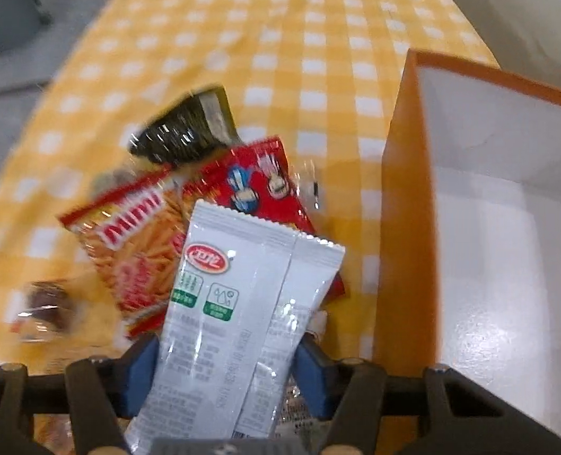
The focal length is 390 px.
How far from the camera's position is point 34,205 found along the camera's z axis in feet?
1.02

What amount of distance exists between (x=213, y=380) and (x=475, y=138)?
0.29 m

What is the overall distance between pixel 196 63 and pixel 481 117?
305 millimetres

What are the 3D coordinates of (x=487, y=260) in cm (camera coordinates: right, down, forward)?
(16.8, 2.4, 28.9)

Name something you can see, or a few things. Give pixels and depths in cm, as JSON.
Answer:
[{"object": "Mimi stick-snack bag", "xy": [132, 252], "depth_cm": 24.4}, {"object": "grey bin", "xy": [2, 6], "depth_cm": 109.7}, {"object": "black packet", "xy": [185, 130], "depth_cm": 31.0}, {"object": "beige sofa", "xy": [515, 10], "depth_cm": 63.6}, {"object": "small brown wrapped sweet", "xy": [47, 310], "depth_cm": 23.7}, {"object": "red cartoon bag", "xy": [259, 183], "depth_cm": 27.1}]

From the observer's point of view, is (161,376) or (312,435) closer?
(161,376)

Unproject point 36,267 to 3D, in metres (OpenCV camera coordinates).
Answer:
(-0.200, 0.032, 0.282)

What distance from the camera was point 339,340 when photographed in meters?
0.26

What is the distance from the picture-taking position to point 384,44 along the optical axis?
44.8cm

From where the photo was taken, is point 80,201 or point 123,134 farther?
point 123,134

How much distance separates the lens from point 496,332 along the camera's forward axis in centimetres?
25.7

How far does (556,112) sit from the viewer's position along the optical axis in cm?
25.3

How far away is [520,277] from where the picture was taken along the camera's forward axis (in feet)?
0.92

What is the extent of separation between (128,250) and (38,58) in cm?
140.4

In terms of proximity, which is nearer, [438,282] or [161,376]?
[161,376]

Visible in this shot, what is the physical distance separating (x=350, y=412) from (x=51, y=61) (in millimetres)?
1512

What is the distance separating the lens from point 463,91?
0.26 meters

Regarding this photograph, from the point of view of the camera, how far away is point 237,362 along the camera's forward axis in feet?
0.39
